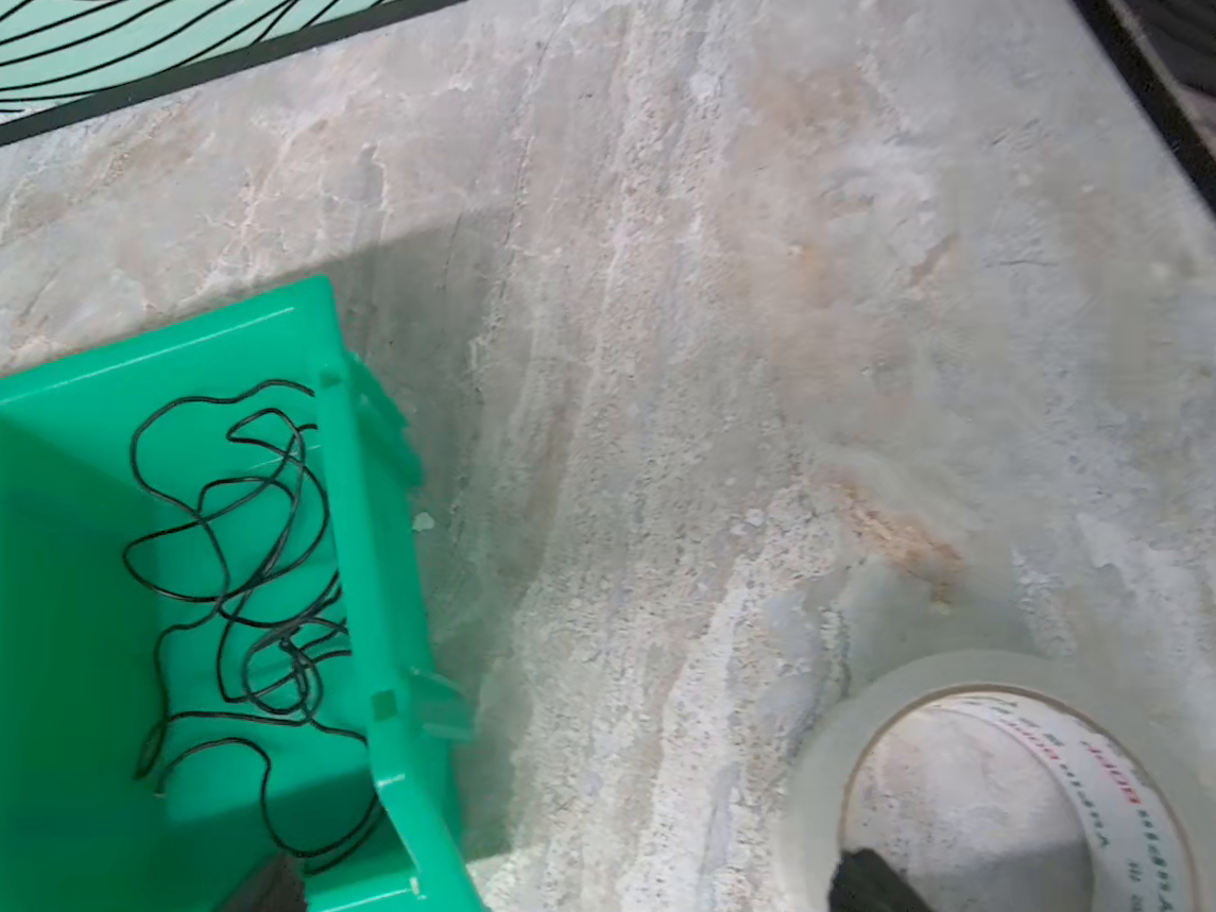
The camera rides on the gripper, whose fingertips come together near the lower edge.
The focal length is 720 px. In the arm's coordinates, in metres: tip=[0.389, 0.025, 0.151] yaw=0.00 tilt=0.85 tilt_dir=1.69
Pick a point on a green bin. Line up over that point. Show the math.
Green bin: at (83, 864)
Spot straight below the gripper: (616, 828)
Gap right in the picture ≈ -0.148 m
Gap up in the picture ≈ -0.008 m
Picture right, in the arm's axes = (cos(yaw), sin(yaw)) = (cos(0.00), sin(0.00)) = (1.000, 0.000)
Picture up, in the arm's axes = (-sin(yaw), cos(yaw)) = (0.000, 1.000)
Move = gap right × picture right + gap up × picture up = -0.148 × (1.000, 0.000) + (-0.008) × (0.000, 1.000) = (-0.148, -0.008) m
Target = tip + move = (0.389, 0.025) + (-0.148, -0.008) = (0.241, 0.017) m
Distance to move = √((-0.148)² + (-0.008)²) = 0.148 m
Lined up to begin with (within 0.02 m)? 0.148 ≥ 0.02, so no
